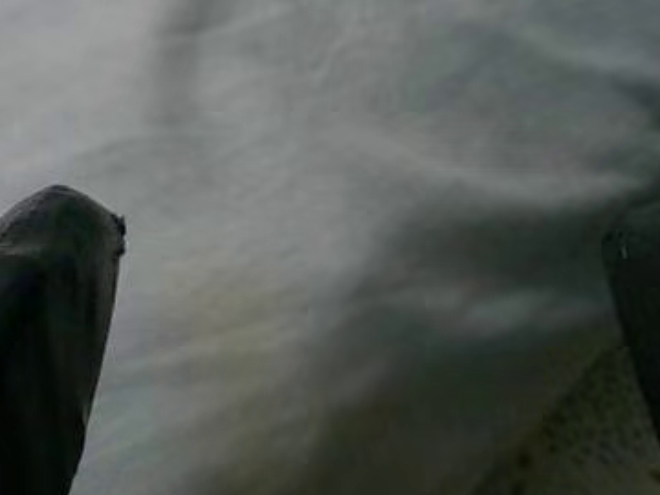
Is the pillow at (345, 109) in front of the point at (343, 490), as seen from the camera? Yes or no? No.
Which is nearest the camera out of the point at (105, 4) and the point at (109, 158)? That would be the point at (109, 158).
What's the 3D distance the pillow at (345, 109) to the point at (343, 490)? That's roughly 3.7 in.
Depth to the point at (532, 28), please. The depth is 8.3 in.
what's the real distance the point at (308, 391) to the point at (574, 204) Somewhere around 3.1 in.
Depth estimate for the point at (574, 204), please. It's roughly 7.0 in from the lens.
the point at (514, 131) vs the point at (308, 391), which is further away It's the point at (514, 131).
